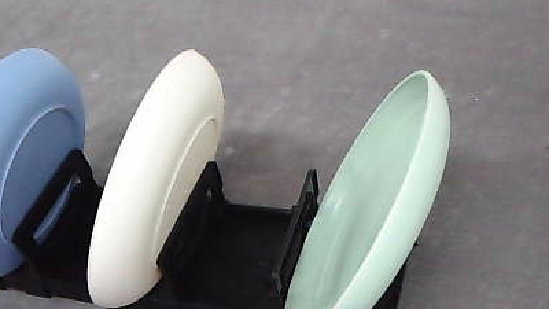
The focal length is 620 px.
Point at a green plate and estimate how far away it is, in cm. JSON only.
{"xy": [390, 150], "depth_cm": 46.0}
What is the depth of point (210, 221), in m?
0.54
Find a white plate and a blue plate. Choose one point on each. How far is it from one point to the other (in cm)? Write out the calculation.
White plate: at (170, 140), depth ≈ 39.6 cm
Blue plate: at (18, 122), depth ≈ 45.5 cm
Difference in the image plane ≈ 12.1 cm
Depth difference = 45.5 - 39.6 = 5.9 cm
Straight-line distance = sqrt(difference in the image plane^2 + depth difference^2) = sqrt(12.1^2 + 5.9^2) = 13.5 cm
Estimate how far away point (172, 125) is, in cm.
39.6
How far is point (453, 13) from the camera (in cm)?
69.4
